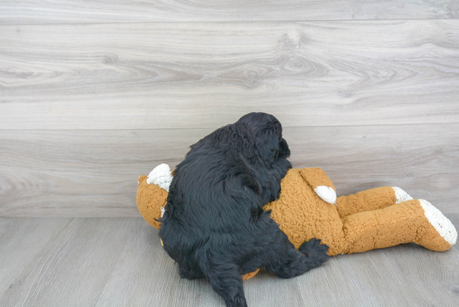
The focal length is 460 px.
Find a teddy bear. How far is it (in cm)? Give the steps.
Position in the image: (330, 213)
Edge pixels: (138, 189), (455, 229)
Apparent size = √((455 - 138)² + (229 - 189)²) = 320 px
Real size ≈ 58.0 cm
Distance = focal length · real size / apparent size = 460 · 58.0 / 320 = 83.4 cm
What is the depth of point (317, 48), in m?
0.94
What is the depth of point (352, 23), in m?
0.92
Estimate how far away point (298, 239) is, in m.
0.83
